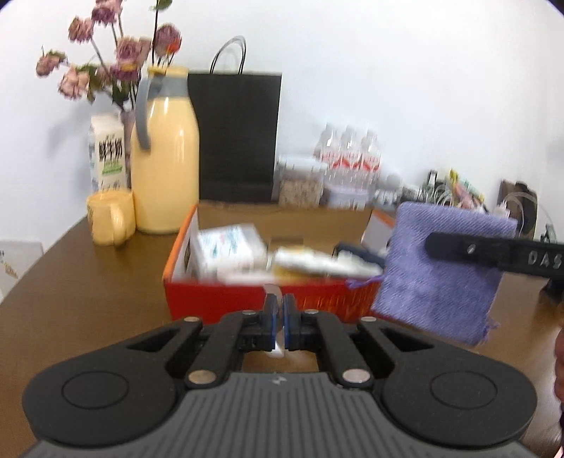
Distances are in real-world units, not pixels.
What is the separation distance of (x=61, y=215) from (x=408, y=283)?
0.940m

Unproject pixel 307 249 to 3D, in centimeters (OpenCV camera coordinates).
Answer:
(4.8, 2.5, 46.5)

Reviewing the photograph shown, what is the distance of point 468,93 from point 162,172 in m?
1.053

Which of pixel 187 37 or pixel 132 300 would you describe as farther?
pixel 187 37

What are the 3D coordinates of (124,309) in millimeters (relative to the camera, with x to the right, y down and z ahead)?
(-191, 90, 271)

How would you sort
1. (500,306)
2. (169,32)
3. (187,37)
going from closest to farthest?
(500,306) → (169,32) → (187,37)

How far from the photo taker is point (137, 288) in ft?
1.022

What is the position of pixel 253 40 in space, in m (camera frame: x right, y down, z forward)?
(-0.072, -0.521, 0.561)

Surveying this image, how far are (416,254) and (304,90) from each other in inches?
24.24

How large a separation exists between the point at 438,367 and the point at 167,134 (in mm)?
476

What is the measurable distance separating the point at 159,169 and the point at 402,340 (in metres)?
0.458

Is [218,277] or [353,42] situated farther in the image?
[353,42]

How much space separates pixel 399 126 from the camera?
2.383 feet

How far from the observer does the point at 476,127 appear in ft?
2.497

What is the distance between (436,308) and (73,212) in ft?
3.042

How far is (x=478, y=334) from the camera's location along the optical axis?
16.2cm

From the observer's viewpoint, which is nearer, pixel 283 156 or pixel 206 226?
pixel 206 226

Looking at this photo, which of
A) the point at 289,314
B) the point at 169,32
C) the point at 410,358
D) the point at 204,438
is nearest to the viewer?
the point at 204,438

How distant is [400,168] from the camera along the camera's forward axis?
78.5 centimetres

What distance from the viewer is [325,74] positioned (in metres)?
0.630

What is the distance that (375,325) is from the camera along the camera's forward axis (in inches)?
3.43

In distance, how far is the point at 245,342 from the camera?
93 mm

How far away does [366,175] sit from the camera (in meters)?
0.715
